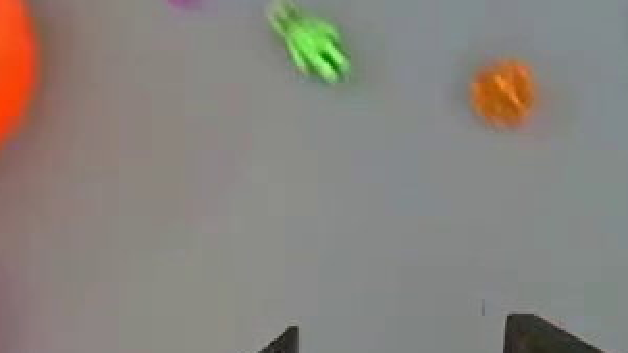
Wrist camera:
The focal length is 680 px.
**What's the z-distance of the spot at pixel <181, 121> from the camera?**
From the viewpoint of this photo, the spot at pixel <181, 121> is 0.265 m away.

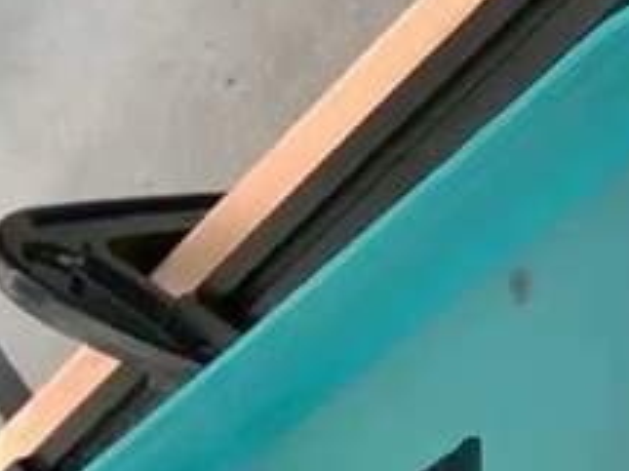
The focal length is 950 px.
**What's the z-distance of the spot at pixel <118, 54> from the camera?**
From the viewpoint of this photo, the spot at pixel <118, 54> is 1.326 m away.

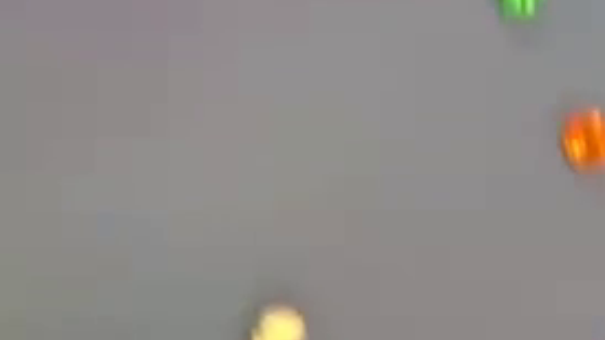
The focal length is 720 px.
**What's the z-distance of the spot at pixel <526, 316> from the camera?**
From the viewpoint of this photo, the spot at pixel <526, 316> is 0.284 m away.

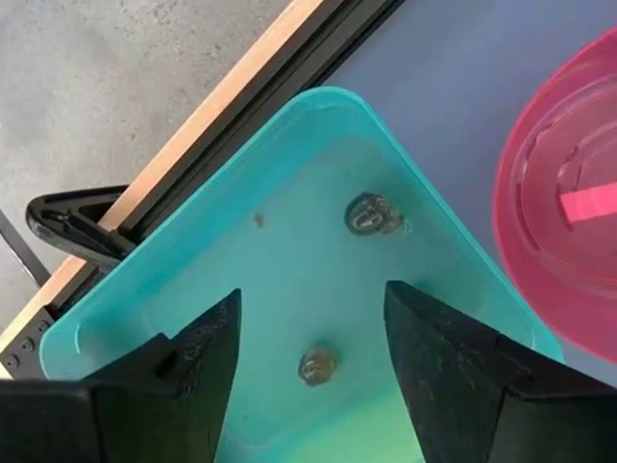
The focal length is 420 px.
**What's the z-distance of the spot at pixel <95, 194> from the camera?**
From the viewpoint of this photo, the spot at pixel <95, 194> is 0.255 m away.

